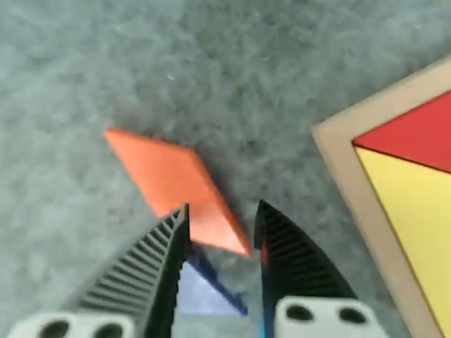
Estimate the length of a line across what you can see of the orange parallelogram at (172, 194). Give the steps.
Physical size ≈ 2.8 cm
Edges: (152, 208), (207, 171)
Size in the image = sqrt((207 - 152)^2 + (208 - 171)^2) = 66 px
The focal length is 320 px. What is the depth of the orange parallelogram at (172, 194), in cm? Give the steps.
Depth = focal length * physical size / size in the image = 320 * 2.8 / 66 = 13.6 cm
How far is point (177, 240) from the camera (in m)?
0.105
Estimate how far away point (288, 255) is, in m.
0.094
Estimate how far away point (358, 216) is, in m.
0.127
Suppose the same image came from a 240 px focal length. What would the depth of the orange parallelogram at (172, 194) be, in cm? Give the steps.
Depth = focal length * physical size / size in the image = 240 * 2.8 / 66 = 10.2 cm
